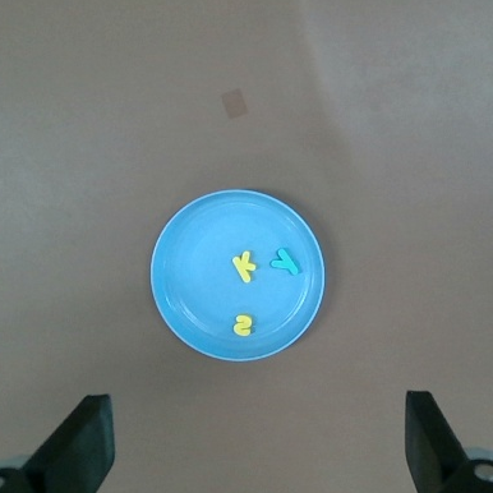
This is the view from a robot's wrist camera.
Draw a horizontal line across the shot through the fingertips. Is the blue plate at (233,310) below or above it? The blue plate at (233,310) appears above the fingertips in the shot.
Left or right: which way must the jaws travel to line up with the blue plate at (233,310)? To center on the blue plate at (233,310), the arm must translate left.
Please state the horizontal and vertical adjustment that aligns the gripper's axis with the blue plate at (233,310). The in-plane displacement from the gripper axis to the blue plate at (233,310) amounts to 2.4 inches left and 3.5 inches down.
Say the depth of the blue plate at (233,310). From where the picture was taken, the blue plate at (233,310) is about 23.0 inches away.
